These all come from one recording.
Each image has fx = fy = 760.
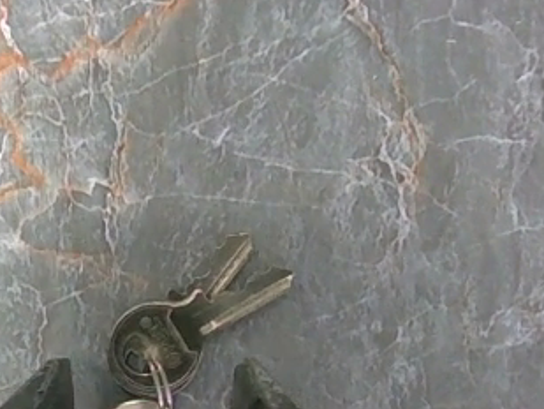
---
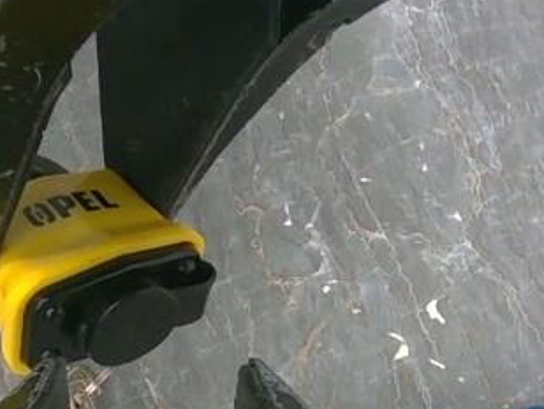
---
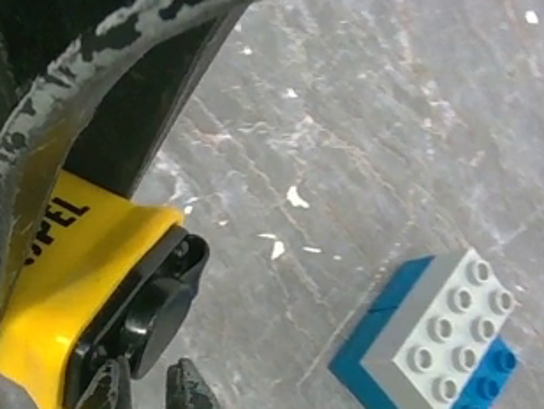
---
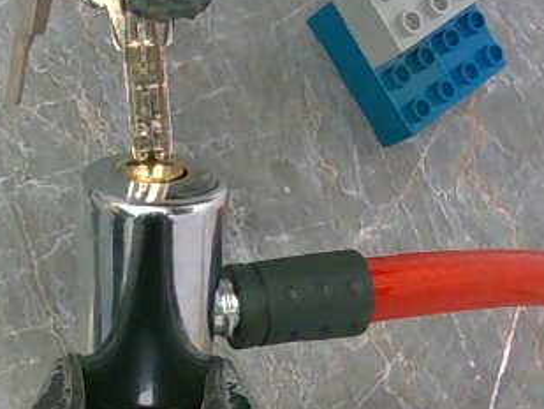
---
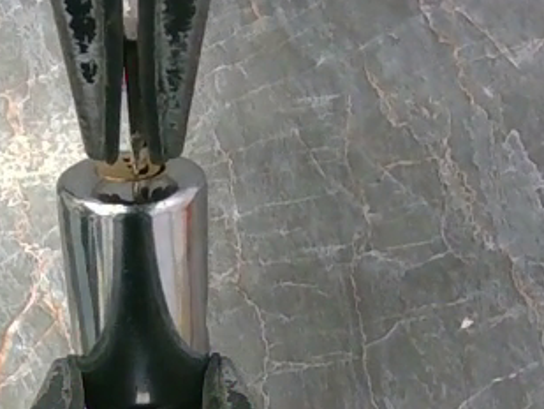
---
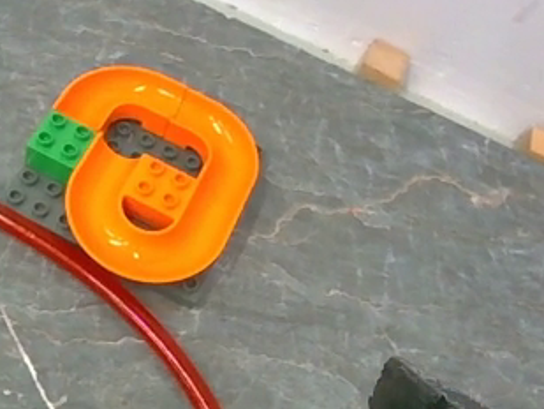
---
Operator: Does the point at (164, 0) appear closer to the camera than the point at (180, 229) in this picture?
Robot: No
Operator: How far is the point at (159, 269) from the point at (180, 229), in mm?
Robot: 30
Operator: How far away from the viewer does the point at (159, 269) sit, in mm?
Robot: 411
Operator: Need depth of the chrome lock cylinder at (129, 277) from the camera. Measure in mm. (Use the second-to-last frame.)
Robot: 119
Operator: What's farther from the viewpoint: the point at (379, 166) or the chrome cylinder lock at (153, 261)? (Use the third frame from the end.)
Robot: point at (379, 166)
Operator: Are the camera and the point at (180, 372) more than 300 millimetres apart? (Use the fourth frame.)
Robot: No
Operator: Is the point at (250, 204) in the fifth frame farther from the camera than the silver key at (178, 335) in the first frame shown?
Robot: Yes
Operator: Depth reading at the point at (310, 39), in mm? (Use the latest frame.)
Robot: 611
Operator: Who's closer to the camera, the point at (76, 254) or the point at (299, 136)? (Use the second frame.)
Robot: point at (76, 254)
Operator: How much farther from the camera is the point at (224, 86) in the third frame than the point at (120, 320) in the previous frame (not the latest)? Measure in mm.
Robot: 197
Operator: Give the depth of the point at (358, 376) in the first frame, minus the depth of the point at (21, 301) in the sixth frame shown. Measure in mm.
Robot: -233
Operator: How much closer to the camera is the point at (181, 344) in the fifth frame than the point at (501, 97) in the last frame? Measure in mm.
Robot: 484
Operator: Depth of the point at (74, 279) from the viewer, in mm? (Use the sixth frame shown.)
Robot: 420
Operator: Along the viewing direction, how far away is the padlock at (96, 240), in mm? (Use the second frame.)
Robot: 158
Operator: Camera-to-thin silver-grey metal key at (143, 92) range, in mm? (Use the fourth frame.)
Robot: 123
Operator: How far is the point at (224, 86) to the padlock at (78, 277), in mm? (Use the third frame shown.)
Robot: 189
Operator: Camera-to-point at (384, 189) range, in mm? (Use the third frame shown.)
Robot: 354
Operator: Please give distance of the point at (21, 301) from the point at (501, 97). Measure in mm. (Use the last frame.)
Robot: 392
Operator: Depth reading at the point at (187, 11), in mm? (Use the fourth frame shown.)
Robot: 121
